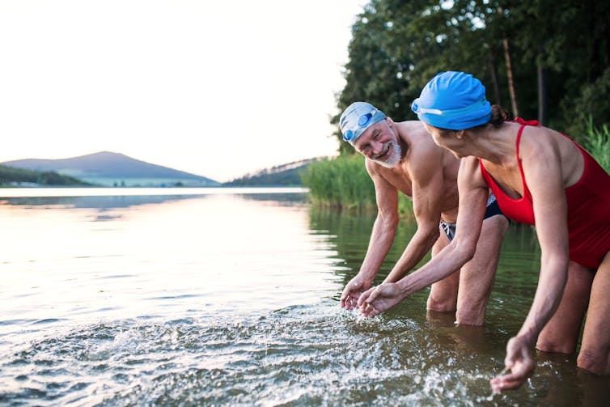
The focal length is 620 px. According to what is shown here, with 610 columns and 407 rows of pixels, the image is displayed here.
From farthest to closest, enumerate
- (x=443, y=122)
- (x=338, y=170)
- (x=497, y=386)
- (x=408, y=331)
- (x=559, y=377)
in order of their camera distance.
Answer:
(x=338, y=170) > (x=408, y=331) > (x=559, y=377) > (x=443, y=122) > (x=497, y=386)

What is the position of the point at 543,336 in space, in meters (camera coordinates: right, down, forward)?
(1.34, 0.75, 3.49)

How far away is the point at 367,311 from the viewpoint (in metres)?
3.18

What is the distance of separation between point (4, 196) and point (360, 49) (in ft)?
73.5

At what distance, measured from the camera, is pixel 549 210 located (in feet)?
7.86

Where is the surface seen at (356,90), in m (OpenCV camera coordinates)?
(3.16, -6.96, 38.00)

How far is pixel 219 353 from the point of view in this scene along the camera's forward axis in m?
3.46

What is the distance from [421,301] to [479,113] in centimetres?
281

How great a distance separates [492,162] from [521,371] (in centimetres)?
106

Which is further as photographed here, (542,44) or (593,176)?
(542,44)

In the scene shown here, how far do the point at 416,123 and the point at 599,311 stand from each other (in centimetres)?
158

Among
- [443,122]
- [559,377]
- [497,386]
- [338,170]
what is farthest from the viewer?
[338,170]

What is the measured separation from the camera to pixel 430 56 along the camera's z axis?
31.0 m

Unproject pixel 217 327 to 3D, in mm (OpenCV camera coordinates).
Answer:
(-578, 815, 4070)

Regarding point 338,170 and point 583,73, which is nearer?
point 338,170

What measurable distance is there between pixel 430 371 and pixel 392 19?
26.1 metres

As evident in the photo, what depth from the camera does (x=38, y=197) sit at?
32.1 meters

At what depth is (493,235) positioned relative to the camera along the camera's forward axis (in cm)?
385

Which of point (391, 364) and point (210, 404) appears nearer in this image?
point (210, 404)

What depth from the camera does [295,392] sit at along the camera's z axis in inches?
111

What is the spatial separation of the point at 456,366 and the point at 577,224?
3.15 ft

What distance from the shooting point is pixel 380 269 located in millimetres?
6906

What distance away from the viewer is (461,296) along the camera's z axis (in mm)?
4059
